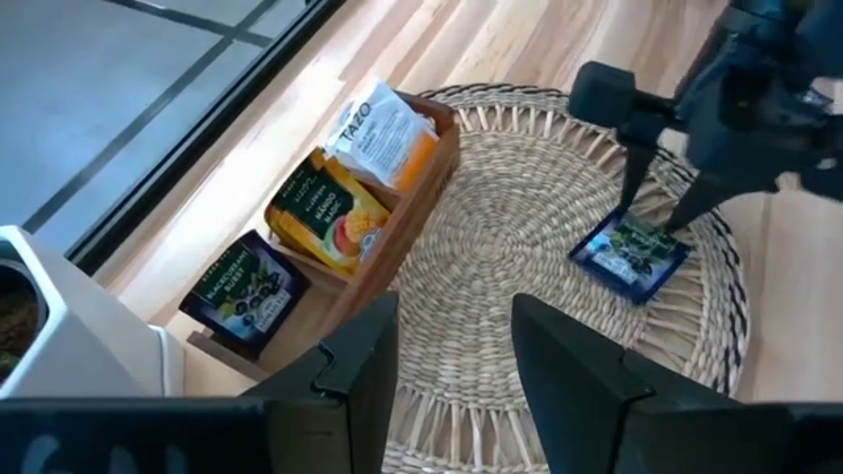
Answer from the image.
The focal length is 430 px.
Query: Hey, how wide's the dark tea sachet located at (x=627, y=254)? Report lengths in inches.
Result: I'd say 2.4in.
Query: If I'm looking through this camera, how far away is the brown wooden compartment box located at (x=318, y=304)? Report lengths in inches.
Result: It's 12.1in away.
Query: Range to the dark tea sachet located at (x=627, y=254)? Report lengths in inches.
Result: I'd say 12.5in.
